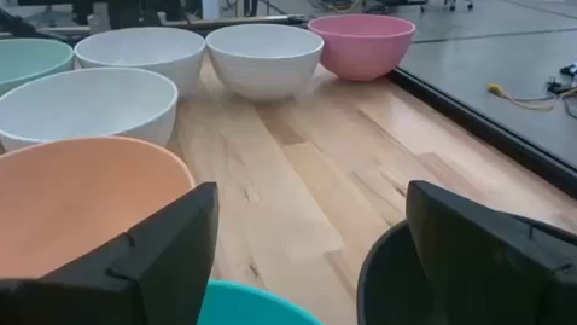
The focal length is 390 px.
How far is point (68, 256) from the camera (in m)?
0.272
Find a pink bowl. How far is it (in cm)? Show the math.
Location: (366, 39)
Endpoints: (324, 47), (408, 47)
Apparent size = 408 - 324 = 84 px
True size ≈ 11.5 cm
Distance from the camera = focal length * true size / apparent size = 390 * 11.5 / 84 = 53.4 cm
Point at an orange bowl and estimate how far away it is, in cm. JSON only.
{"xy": [39, 204], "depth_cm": 26.6}
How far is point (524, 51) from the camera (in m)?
3.498
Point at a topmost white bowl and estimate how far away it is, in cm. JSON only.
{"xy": [162, 51], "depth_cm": 57.1}
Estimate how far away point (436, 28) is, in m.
3.731
